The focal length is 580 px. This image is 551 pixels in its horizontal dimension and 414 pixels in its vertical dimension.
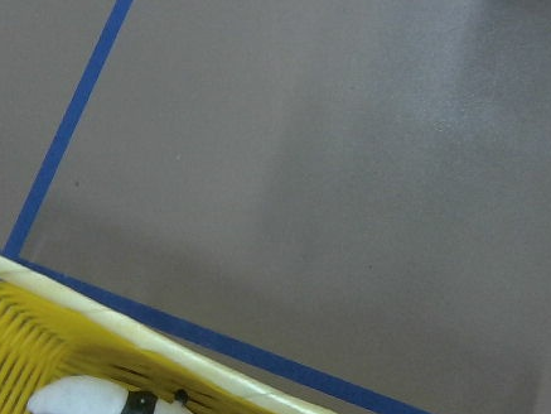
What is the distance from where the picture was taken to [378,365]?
314 millimetres

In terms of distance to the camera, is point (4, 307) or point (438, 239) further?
point (438, 239)

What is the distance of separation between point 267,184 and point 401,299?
0.10 metres

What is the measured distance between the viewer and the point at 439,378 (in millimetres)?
308

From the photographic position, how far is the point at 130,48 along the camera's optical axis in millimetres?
370

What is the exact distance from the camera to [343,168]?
0.34 m

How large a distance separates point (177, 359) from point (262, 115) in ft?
0.50

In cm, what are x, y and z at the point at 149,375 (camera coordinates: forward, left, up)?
(32.3, 6.8, -9.1)

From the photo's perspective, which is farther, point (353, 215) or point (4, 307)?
point (353, 215)

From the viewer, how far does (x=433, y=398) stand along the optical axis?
0.31 m

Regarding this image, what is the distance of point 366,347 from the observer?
1.038 feet

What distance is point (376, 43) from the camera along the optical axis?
0.35 meters

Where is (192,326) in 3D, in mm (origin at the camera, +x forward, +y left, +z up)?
(333, 46, -67)

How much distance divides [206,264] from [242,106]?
0.316ft

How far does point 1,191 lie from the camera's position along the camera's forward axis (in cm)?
36.5

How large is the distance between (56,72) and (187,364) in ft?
0.70

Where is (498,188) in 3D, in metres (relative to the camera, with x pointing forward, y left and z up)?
(0.321, -0.126, 0.010)

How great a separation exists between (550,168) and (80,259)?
275mm

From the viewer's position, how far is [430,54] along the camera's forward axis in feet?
1.12

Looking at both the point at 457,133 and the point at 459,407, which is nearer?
the point at 459,407

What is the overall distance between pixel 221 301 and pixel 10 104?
0.18 metres
